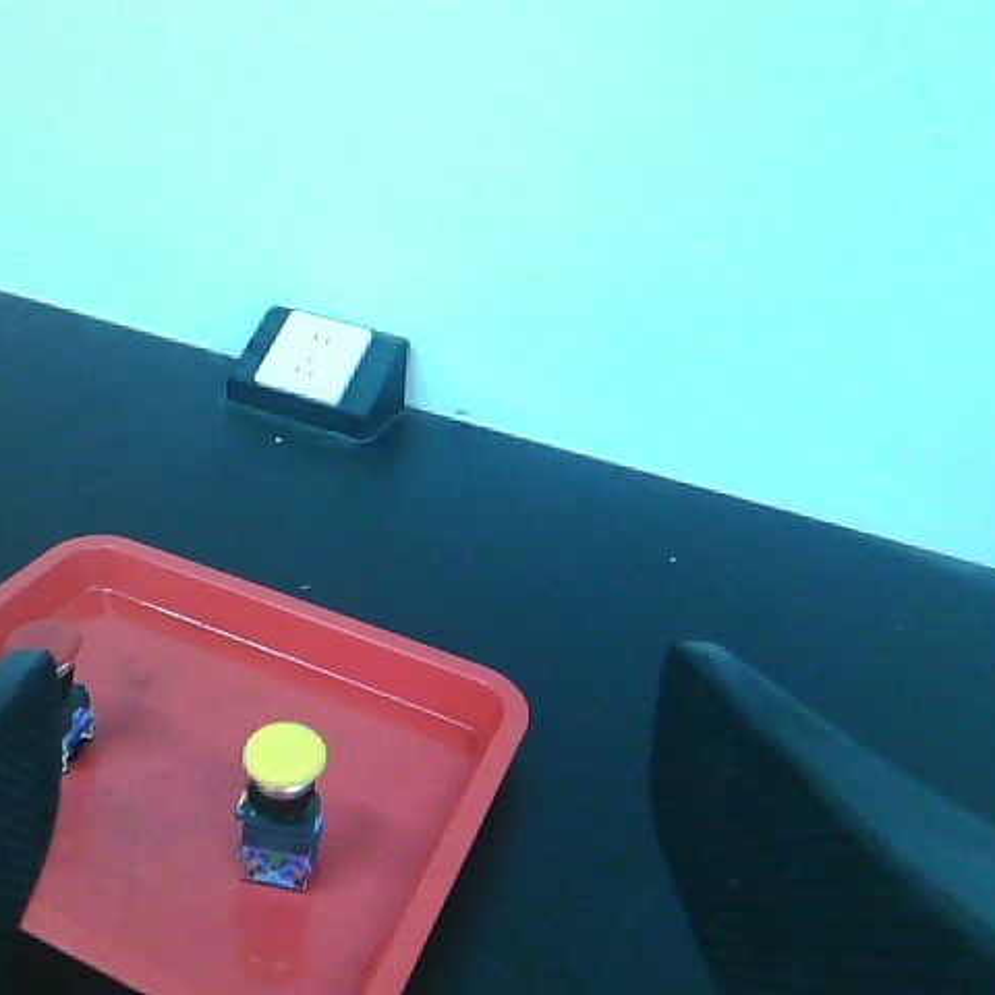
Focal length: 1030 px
Question: Would lining up on the yellow button seen at <285, 755> mean heading right? True or false?
Answer: False.

Question: How much farther forward along the gripper's axis is the yellow button seen at <285, 755> than the fingertips? Answer in centimeters.
Answer: 29 centimeters.

